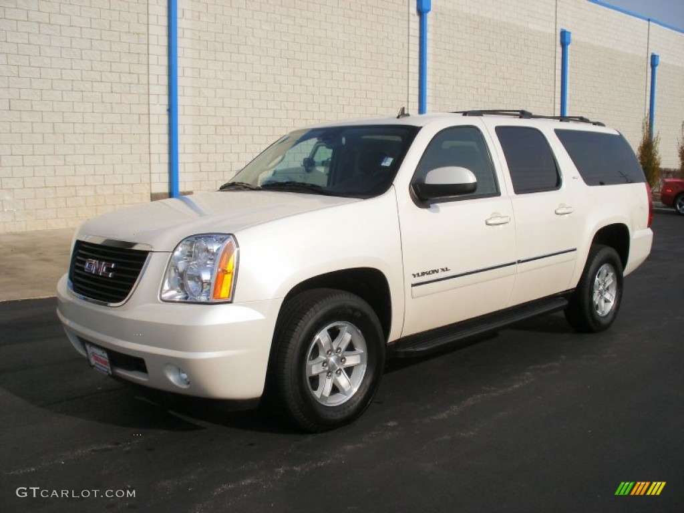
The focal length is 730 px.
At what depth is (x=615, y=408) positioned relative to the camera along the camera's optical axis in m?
4.79

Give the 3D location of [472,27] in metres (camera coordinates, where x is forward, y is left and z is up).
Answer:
(22.08, -3.97, 6.98)

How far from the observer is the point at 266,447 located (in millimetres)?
4145

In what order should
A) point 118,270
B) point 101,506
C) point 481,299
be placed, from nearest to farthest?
1. point 101,506
2. point 118,270
3. point 481,299

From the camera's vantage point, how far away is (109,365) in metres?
4.14

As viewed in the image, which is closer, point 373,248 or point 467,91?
point 373,248

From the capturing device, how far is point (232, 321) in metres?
3.75

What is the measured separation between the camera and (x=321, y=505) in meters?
3.44

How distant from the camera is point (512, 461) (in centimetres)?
394

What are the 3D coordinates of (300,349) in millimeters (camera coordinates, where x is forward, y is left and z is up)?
(4035, 232, -514)

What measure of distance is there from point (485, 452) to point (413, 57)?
57.1 feet

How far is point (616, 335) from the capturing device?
6.78m

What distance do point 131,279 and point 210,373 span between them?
0.73 metres

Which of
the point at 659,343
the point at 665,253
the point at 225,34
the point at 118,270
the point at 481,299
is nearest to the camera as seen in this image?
the point at 118,270

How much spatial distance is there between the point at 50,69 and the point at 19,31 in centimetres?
81

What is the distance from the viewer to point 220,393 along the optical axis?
151 inches

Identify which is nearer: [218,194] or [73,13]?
[218,194]

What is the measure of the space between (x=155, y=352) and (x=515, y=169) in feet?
10.6

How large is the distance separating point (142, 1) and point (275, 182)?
10.8m

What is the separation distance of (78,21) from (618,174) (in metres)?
10.8

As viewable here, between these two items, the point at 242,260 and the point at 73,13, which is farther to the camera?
the point at 73,13

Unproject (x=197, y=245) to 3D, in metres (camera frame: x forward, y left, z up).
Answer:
(3.90, 0.78, 0.06)

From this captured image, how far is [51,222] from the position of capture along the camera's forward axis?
13.7 m
